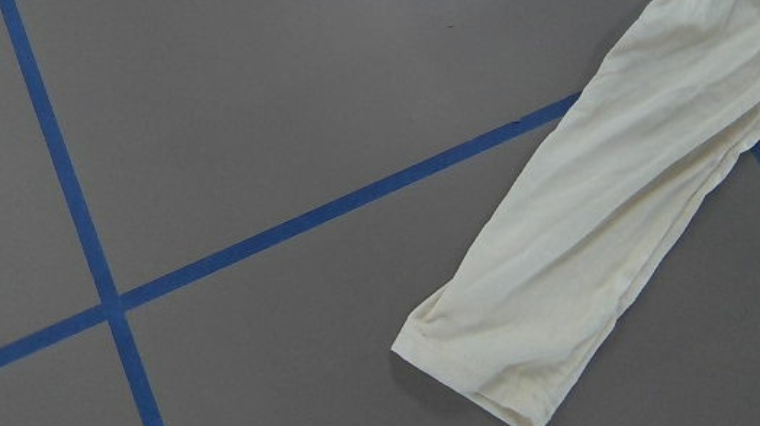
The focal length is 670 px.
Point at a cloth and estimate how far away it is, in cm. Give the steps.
Position in the image: (714, 58)
Opposite edges: (603, 62), (737, 155)
Size in the image = √((737 − 603)² + (155 − 62)²) = 163 px
Real size ≈ 10.0 cm
Depth = focal length × real size ÷ size in the image = 670 × 10.0 ÷ 163 = 41.1 cm
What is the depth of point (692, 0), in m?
0.449
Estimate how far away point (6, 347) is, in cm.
37.4
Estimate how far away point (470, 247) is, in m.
0.402
